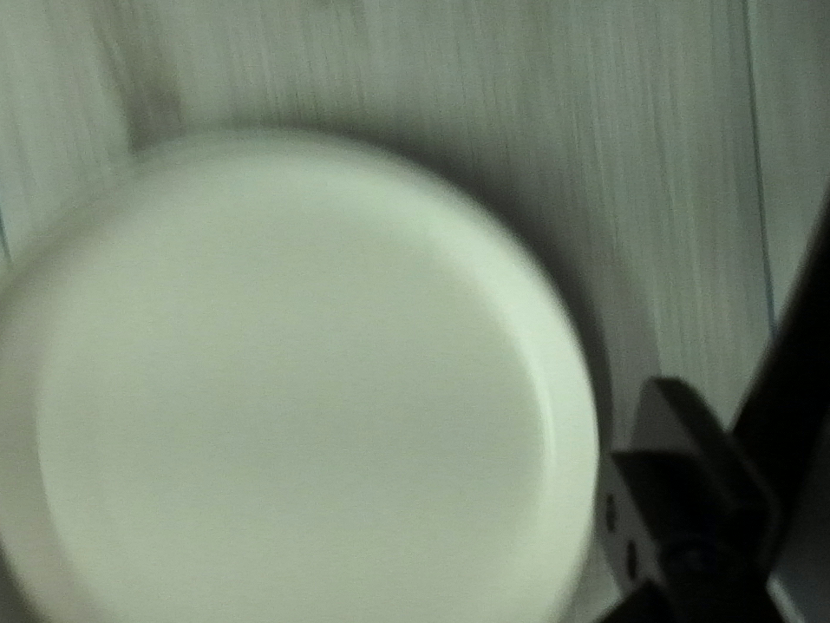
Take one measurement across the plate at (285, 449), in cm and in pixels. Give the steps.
Actual size ≈ 23.1 cm
Edges: (2, 553), (565, 308)
Size in the image = √((565 - 2)² + (553 - 308)²) = 614 px
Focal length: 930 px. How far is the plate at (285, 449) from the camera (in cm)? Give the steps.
Distance from the camera = focal length × actual size / size in the image = 930 × 23.1 / 614 = 35.0 cm
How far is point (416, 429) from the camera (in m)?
0.373
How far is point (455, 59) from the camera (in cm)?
36.1
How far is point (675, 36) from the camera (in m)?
0.378
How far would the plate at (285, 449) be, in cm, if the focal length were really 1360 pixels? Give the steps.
Distance from the camera = focal length × actual size / size in the image = 1360 × 23.1 / 614 = 51.2 cm
